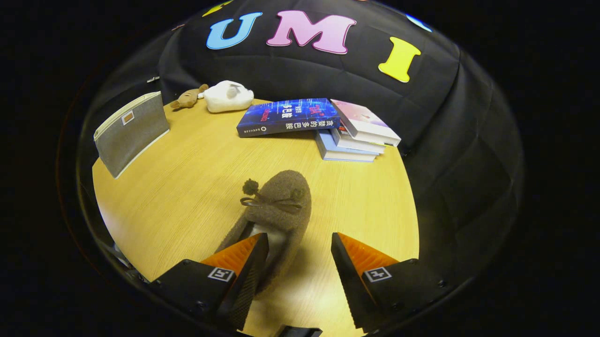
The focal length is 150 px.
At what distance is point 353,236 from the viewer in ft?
0.788

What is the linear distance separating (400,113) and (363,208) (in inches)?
24.94

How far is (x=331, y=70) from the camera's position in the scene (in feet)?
1.638

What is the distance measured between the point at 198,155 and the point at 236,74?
58.2cm

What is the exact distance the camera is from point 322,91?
0.588m

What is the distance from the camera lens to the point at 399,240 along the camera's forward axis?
0.793 ft

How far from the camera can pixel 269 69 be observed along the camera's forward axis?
20.66 inches

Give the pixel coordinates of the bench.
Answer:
[163,197]

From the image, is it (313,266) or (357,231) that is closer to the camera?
(313,266)

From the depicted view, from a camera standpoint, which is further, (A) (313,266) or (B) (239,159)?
(B) (239,159)

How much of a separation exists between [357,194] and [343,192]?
33 millimetres

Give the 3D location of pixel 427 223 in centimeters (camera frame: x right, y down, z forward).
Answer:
(62.9, 28.7, 55.9)

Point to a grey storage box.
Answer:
(131, 130)

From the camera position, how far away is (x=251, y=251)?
10.2 centimetres

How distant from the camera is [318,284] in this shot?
168mm

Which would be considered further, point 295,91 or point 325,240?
point 295,91

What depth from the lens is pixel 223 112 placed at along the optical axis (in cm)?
47.0

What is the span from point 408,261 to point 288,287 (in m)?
0.178

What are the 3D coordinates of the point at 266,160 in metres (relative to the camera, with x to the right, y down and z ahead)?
(-0.084, -0.037, 0.337)

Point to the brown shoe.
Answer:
[281,205]
